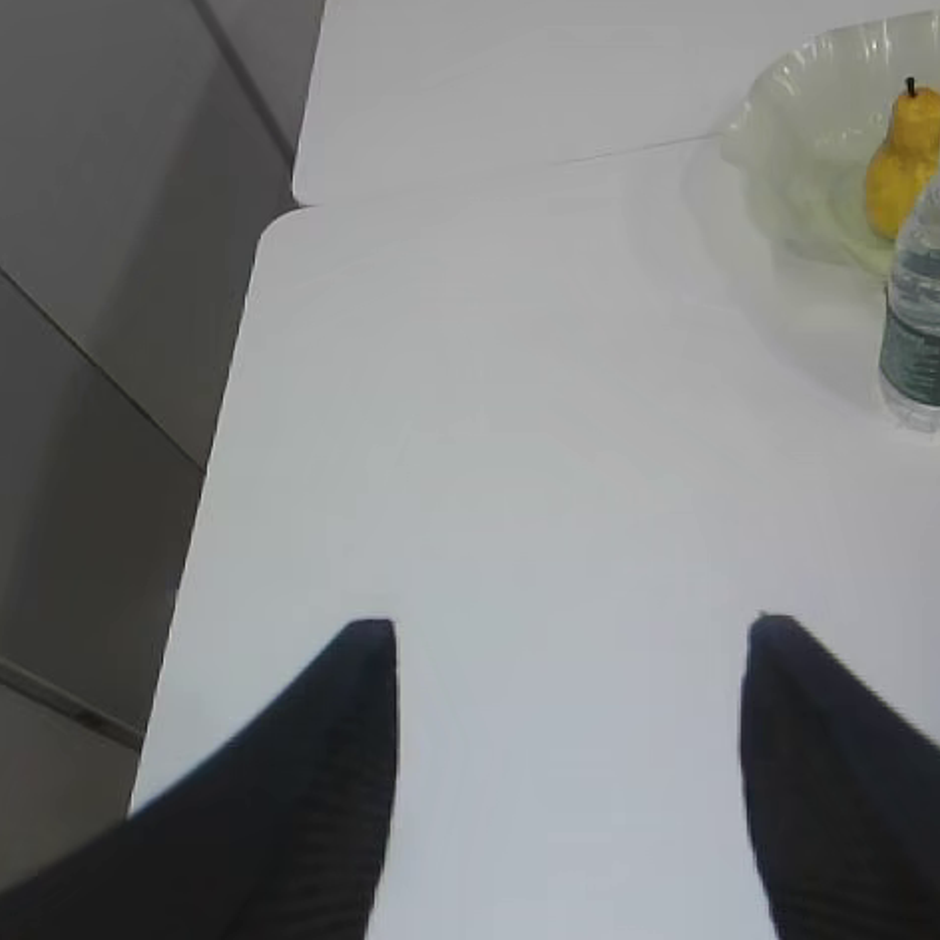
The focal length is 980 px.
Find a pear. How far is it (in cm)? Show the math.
Pixel: (899, 172)
Edges: (876, 232), (934, 90)
Size in the image = √((934 − 876)² + (232 − 90)²) = 153 px
Physical size ≈ 8.2 cm
Distance from the camera = focal length × physical size ÷ size in the image = 980 × 8.2 ÷ 153 = 52.5 cm
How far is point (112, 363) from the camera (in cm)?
119.8
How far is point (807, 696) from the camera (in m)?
0.096
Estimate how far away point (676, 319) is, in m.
0.593
